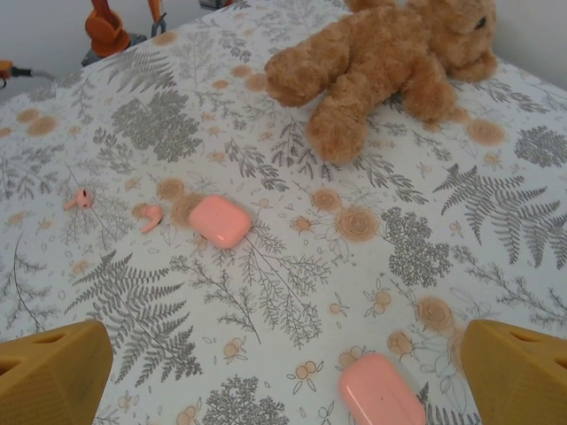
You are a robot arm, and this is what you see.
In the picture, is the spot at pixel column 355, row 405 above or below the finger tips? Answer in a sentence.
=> In the picture, the spot at pixel column 355, row 405 is below the finger tips.
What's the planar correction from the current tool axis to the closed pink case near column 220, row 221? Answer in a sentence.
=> Move the gripper 0.063 m to the left and 0.086 m down.
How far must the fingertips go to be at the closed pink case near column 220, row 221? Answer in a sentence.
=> I estimate 0.252 m.
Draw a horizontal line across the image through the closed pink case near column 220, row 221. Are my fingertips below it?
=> Yes.
